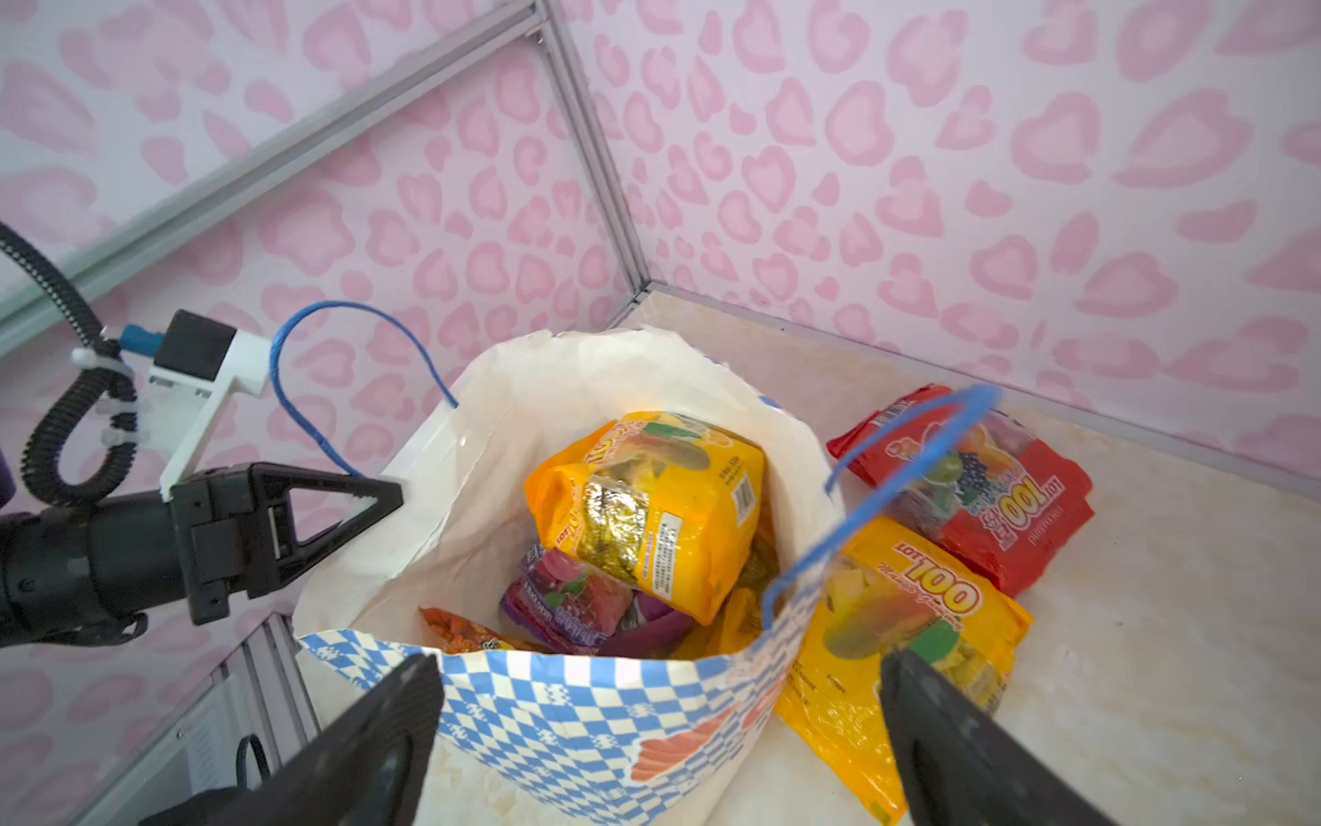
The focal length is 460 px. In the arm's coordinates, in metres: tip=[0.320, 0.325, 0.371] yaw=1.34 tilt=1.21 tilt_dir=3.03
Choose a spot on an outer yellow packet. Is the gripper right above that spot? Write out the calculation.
Outer yellow packet: pixel (922, 608)
Spot straight below the gripper: (787, 803)
Gap right in the picture ≈ 0.127 m
Gap up in the picture ≈ 0.104 m
Picture right, in the arm's axes = (cos(yaw), sin(yaw)) = (cos(1.34), sin(1.34)) = (0.229, 0.973)
Picture up, in the arm's axes = (-sin(yaw), cos(yaw)) = (-0.973, 0.229)
Move = gap right · picture right + gap up · picture up = 0.127 · (0.229, 0.973) + 0.104 · (-0.973, 0.229) = (-0.072, 0.147) m
Target = tip + move = (0.320, 0.325) + (-0.072, 0.147) = (0.248, 0.472) m
Length of the move = √((-0.072)² + 0.147²) = 0.164 m
Lined up (within 0.02 m)? 0.164 ≥ 0.02, so no
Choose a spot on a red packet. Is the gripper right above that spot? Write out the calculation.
Red packet: pixel (1015, 501)
Spot straight below the gripper: (787, 803)
Gap right in the picture ≈ 0.226 m
Gap up in the picture ≈ 0.178 m
Picture right, in the arm's axes = (cos(yaw), sin(yaw)) = (cos(1.34), sin(1.34)) = (0.229, 0.973)
Picture up, in the arm's axes = (-sin(yaw), cos(yaw)) = (-0.973, 0.229)
Move = gap right · picture right + gap up · picture up = 0.226 · (0.229, 0.973) + 0.178 · (-0.973, 0.229) = (-0.121, 0.261) m
Target = tip + move = (0.320, 0.325) + (-0.121, 0.261) = (0.199, 0.586) m
Length of the move = √((-0.121)² + 0.261²) = 0.288 m
Lined up (within 0.02 m)? 0.288 ≥ 0.02, so no
